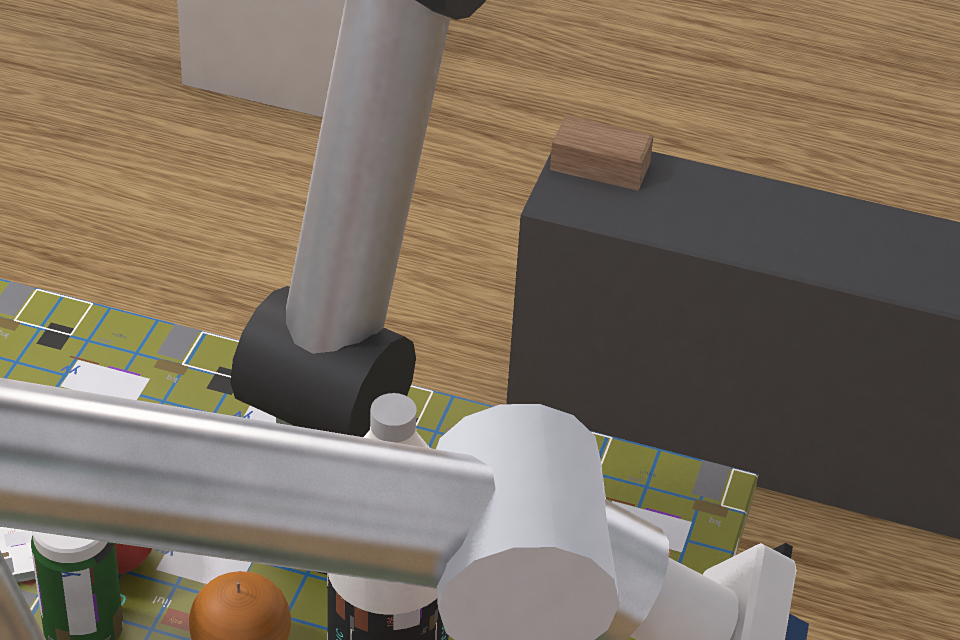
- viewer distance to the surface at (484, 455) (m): 1.12
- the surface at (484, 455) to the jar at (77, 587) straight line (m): 0.56
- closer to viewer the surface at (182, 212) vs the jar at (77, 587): jar at (77, 587)
